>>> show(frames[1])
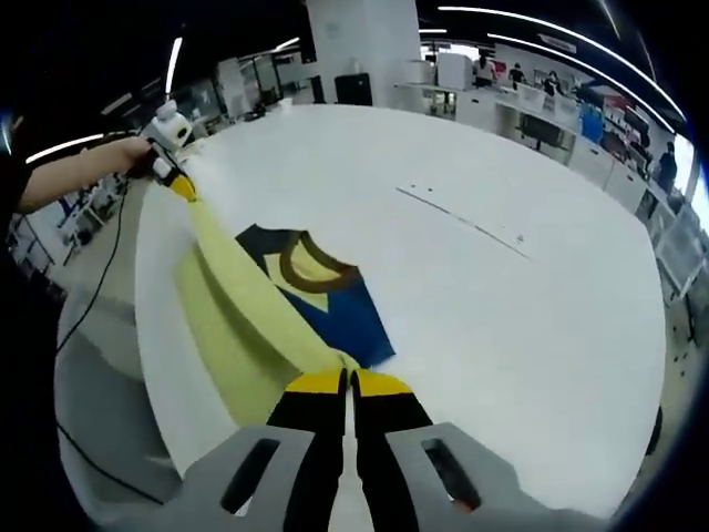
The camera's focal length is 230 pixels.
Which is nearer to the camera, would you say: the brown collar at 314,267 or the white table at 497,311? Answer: The white table.
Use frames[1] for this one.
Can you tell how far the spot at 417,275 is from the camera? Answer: Approximately 30.0 centimetres.
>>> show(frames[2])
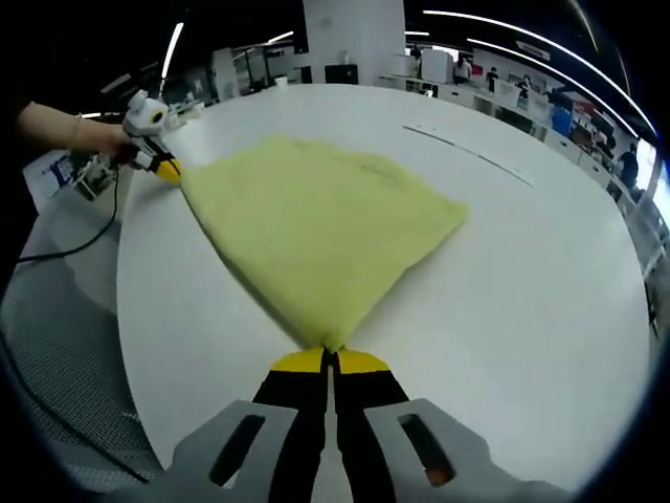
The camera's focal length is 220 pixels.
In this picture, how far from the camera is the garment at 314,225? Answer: Approximately 19.6 centimetres.
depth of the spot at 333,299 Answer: Approximately 13.7 centimetres.
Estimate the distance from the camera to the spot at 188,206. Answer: Approximately 25.8 centimetres.
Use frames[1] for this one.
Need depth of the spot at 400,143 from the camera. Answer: Approximately 60.9 centimetres.
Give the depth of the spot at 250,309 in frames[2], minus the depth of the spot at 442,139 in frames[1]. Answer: -47.3 centimetres.
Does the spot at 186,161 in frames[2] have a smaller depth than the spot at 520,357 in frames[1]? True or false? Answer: False.
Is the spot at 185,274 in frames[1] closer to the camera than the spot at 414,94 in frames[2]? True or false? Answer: True.
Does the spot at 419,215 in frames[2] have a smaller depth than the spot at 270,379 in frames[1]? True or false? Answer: True.
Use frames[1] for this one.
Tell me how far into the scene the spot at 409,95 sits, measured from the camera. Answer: Approximately 236.9 centimetres.
